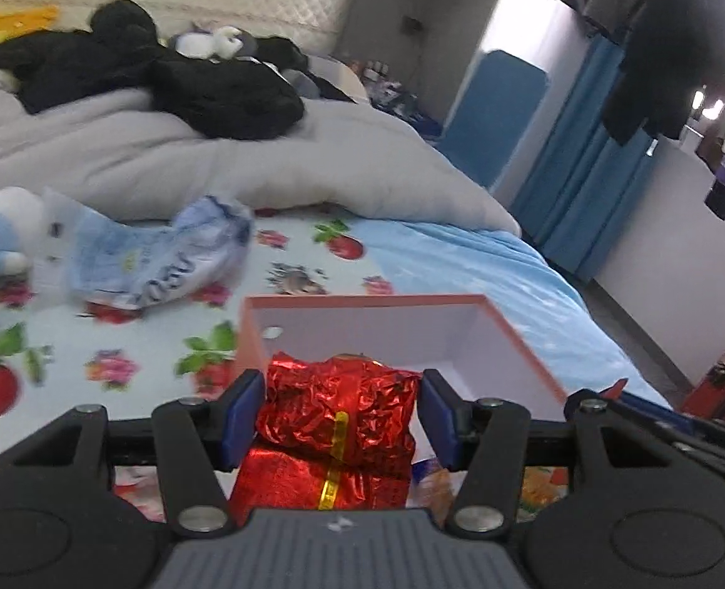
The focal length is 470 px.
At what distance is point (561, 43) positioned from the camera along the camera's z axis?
1868 millimetres

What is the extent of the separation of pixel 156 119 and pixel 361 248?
43.3cm

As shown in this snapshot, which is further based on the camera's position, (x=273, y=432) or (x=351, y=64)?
(x=351, y=64)

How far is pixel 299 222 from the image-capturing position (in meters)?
0.790

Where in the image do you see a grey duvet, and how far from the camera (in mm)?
(124, 160), 611 mm

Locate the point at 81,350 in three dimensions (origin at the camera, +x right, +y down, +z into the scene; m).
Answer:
(-0.302, 0.064, 0.437)

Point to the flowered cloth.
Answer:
(118,367)

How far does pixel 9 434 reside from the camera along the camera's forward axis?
0.328 metres

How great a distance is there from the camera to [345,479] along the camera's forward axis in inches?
5.06

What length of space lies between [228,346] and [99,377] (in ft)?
0.515

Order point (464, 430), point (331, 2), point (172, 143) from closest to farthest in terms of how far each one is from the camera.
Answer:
point (464, 430), point (172, 143), point (331, 2)

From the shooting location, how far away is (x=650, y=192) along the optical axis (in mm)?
1963

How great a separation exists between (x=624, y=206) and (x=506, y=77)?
36.30 inches

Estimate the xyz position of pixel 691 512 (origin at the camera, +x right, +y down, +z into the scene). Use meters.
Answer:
(0.052, 0.035, 0.054)

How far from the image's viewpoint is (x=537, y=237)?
7.991 ft

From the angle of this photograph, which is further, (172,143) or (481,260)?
(481,260)

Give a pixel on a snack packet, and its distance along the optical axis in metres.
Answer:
(340, 429), 0.135 metres

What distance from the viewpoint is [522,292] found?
86.3cm

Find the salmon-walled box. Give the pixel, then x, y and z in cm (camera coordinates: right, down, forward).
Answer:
(522, 345), at (18.4, 5.9, 51.5)

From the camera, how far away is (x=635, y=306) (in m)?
2.106

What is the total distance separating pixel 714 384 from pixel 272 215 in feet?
5.175
